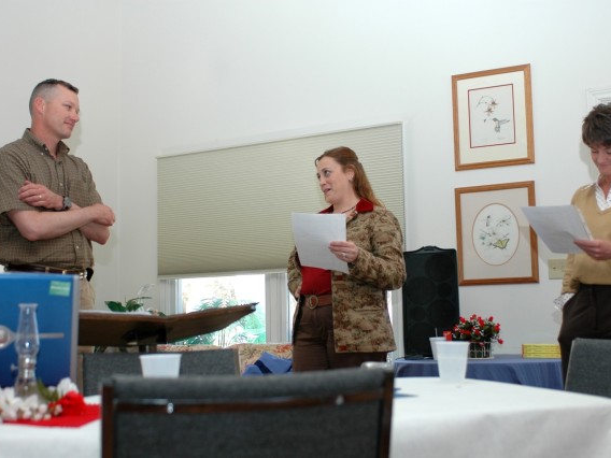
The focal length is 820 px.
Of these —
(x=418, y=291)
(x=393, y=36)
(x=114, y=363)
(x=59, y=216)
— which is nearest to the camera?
(x=114, y=363)

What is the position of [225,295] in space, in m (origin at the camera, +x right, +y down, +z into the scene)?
(-0.57, 0.47, 5.83)

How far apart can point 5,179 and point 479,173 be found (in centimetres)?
288

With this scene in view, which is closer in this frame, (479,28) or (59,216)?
(59,216)

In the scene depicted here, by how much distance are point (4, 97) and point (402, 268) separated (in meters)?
3.26

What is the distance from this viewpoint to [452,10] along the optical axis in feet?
16.8

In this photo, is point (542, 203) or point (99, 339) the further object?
point (542, 203)

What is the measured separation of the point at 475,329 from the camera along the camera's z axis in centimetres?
388

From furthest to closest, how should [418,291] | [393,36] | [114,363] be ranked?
1. [393,36]
2. [418,291]
3. [114,363]

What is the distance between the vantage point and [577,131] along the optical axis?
185 inches

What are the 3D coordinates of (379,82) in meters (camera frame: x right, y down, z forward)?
(0.48, -0.96, 5.32)

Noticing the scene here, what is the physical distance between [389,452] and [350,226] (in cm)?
216

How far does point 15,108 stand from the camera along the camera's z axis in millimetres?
5276

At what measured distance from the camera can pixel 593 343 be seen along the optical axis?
2006mm

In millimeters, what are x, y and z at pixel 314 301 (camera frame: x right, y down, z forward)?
(35, 280, 3147)

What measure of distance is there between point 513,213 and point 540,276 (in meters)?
0.40

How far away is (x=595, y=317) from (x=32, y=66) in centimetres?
414

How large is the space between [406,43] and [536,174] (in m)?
1.22

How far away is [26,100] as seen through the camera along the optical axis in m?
5.36

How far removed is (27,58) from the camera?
5417 millimetres

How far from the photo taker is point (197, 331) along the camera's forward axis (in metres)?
2.51

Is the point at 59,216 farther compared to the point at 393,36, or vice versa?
the point at 393,36

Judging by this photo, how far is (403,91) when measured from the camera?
17.1 ft
